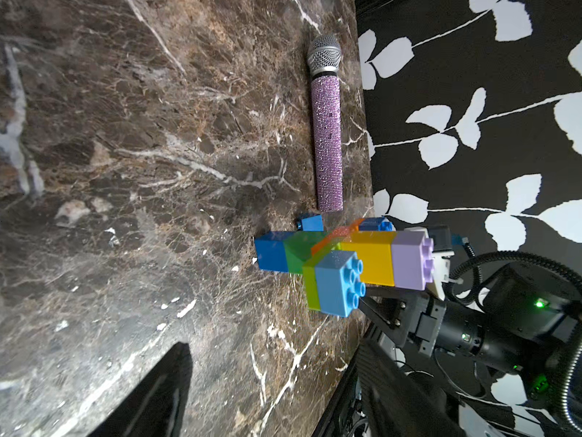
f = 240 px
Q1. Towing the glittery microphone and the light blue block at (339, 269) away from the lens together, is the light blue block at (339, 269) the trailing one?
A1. yes

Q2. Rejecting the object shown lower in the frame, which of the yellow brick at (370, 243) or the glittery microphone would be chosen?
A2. the glittery microphone

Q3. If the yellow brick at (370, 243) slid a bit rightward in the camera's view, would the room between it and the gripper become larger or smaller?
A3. larger

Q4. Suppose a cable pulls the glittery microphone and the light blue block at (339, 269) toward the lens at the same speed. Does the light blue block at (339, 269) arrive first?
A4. yes

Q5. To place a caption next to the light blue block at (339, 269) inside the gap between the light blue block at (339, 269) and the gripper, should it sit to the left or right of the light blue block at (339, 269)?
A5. left

